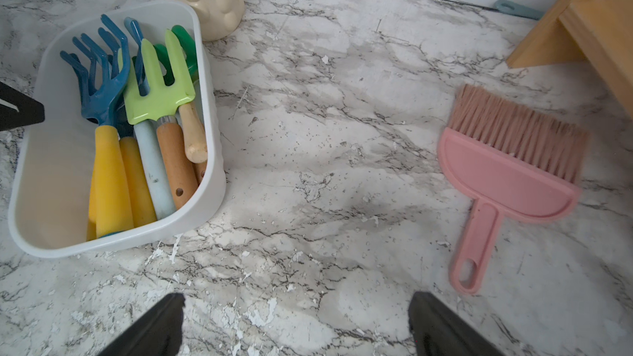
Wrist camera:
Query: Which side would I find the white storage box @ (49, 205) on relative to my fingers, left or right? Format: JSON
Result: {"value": "left"}
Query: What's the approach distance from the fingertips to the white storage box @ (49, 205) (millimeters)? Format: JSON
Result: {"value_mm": 99}
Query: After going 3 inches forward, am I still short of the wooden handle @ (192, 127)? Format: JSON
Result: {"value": true}
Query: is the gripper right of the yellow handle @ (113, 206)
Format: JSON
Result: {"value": true}
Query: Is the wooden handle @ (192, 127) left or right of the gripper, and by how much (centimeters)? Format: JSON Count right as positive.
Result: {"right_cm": -8.9}
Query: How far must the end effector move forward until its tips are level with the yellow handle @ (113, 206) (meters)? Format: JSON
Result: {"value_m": 0.099}
